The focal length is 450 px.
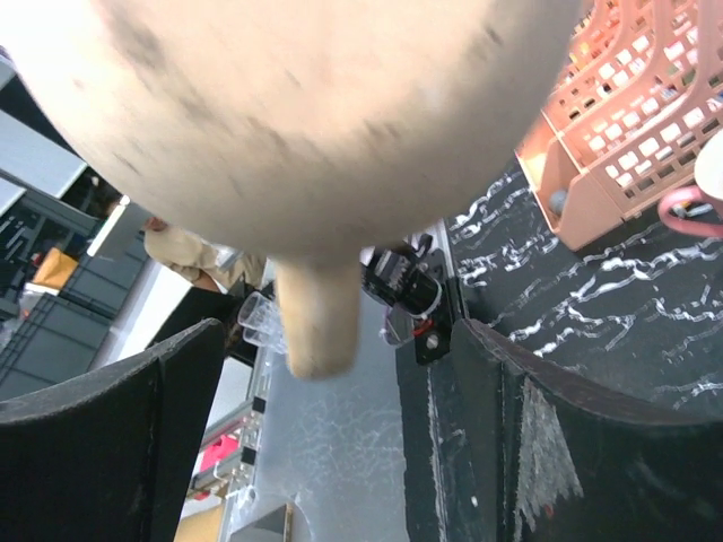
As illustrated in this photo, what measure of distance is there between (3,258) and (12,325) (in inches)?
32.57

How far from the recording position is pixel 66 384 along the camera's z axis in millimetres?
84

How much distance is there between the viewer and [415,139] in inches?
2.37

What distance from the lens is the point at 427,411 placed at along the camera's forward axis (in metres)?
0.568

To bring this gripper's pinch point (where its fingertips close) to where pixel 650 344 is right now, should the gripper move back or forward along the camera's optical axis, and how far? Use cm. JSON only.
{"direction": "forward", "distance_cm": 25.3}

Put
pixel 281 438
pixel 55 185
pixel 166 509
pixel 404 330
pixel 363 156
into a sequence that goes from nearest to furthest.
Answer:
pixel 363 156
pixel 166 509
pixel 404 330
pixel 281 438
pixel 55 185

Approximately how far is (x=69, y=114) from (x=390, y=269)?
53.0 centimetres

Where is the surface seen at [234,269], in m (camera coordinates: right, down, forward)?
(-0.482, -0.022, 1.674)

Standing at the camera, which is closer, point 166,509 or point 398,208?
point 398,208

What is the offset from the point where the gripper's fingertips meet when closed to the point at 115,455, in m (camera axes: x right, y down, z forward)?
(-0.034, 0.014, -0.074)

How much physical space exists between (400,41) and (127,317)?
2522 millimetres

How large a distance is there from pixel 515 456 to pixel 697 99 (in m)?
0.457

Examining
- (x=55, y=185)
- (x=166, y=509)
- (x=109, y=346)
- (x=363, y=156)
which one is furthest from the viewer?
(x=55, y=185)

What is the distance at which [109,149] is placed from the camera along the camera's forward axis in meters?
0.062

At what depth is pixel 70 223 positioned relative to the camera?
272.7cm

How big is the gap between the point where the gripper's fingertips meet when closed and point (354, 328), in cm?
4.8

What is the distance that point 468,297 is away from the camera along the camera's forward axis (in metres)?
0.618

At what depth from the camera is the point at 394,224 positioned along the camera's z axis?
0.074 meters

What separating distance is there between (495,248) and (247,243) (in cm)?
59.0

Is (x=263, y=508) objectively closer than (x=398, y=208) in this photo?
No

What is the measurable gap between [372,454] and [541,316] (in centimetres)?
29.2

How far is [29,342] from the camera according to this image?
1880mm

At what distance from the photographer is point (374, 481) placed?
0.575 meters

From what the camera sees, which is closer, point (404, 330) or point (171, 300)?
point (404, 330)

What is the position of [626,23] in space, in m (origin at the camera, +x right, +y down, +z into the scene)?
(0.344, -0.329, 0.573)

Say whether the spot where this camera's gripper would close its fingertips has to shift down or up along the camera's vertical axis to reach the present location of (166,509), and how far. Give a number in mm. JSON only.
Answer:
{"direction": "down", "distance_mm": 35}

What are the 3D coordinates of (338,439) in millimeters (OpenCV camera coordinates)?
(-37, 252, 679)
